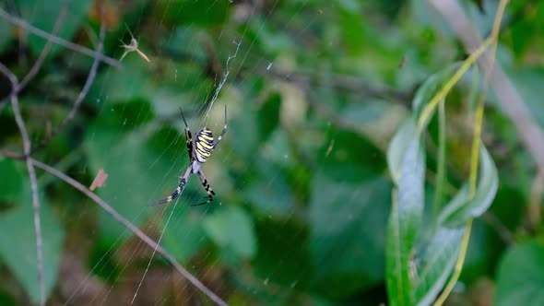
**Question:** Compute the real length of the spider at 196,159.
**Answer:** 4.2 centimeters

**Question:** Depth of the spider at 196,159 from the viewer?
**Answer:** 33.6 centimeters

